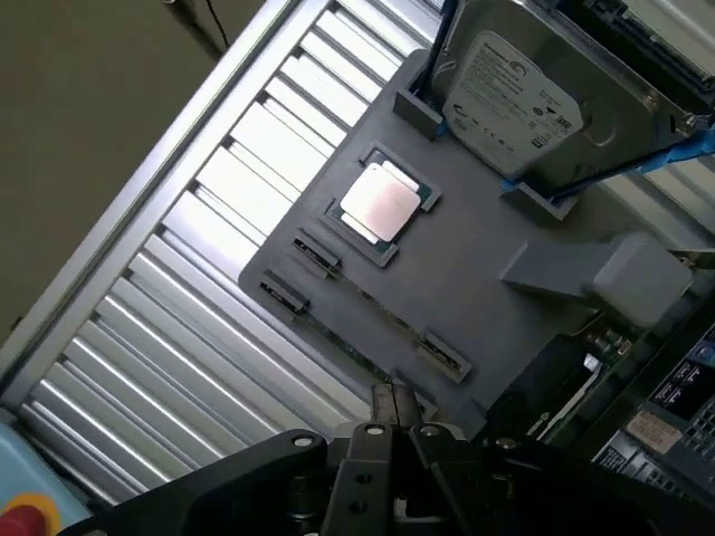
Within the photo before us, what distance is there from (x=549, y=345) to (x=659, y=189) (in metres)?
0.141

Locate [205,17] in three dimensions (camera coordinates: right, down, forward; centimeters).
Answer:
(-18.6, -31.5, 53.5)

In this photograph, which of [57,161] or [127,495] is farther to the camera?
[57,161]

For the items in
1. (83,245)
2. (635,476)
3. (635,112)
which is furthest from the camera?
(83,245)

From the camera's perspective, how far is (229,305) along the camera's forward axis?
317 millimetres

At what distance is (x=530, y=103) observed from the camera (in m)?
0.200

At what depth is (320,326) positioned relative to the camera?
308 millimetres

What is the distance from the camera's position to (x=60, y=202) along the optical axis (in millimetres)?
1073

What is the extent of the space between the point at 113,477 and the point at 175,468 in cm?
4.8

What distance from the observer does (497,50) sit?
0.602 feet

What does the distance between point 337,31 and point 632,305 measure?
259mm

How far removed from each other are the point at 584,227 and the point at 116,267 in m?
0.333

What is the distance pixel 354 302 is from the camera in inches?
12.00

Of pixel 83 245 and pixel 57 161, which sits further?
pixel 57 161

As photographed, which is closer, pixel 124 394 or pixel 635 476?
pixel 635 476

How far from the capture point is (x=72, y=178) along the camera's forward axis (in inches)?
42.10

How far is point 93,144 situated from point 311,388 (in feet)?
3.422

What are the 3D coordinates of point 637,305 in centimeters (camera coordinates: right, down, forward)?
(10.5, 1.2, 16.3)

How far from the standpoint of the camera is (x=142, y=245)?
31.9 cm

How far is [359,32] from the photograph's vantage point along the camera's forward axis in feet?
1.010

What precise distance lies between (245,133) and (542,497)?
0.289m

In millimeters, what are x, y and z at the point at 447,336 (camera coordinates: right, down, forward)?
(63, 44, 303)

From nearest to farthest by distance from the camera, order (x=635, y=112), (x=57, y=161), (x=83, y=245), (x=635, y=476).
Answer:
(x=635, y=112) < (x=635, y=476) < (x=83, y=245) < (x=57, y=161)
